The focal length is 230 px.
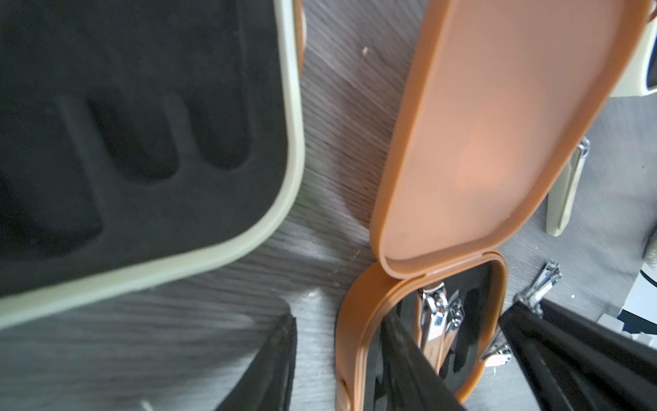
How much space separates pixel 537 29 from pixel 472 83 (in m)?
0.03

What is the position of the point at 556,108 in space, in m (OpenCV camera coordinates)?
(0.089, -0.034, 0.091)

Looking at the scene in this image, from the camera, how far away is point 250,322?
87mm

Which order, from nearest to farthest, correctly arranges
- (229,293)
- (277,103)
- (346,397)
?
(277,103), (229,293), (346,397)

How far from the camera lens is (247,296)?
84 millimetres

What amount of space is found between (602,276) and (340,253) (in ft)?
1.54

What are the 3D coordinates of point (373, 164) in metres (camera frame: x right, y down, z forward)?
(0.017, -0.013, 0.096)

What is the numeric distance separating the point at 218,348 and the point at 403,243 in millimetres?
77

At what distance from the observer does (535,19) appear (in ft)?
0.23

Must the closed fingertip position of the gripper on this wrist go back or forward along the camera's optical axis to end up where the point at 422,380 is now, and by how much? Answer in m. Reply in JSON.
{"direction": "back", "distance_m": 0.034}

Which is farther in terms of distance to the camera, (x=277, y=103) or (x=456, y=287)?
(x=456, y=287)

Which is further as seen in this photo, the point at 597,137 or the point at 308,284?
the point at 597,137

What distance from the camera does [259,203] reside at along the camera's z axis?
0.205 feet

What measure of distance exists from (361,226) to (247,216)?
54mm

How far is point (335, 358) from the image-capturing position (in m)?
0.11

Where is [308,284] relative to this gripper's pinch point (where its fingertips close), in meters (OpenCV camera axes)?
(-0.010, -0.017, 0.000)

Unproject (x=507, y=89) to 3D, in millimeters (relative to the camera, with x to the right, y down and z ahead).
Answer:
(57, -33, 75)

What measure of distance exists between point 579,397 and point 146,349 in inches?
7.13

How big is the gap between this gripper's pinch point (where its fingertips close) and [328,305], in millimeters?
10

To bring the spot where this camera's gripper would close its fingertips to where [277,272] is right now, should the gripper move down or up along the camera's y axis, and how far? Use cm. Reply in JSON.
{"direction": "up", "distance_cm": 2.4}

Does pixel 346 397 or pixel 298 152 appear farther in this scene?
pixel 346 397

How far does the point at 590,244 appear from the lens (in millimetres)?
270

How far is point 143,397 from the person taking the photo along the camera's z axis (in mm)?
76

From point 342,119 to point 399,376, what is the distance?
0.08m

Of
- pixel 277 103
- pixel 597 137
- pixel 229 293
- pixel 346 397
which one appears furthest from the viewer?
pixel 597 137

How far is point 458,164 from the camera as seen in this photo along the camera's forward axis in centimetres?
8.0

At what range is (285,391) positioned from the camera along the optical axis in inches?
3.19
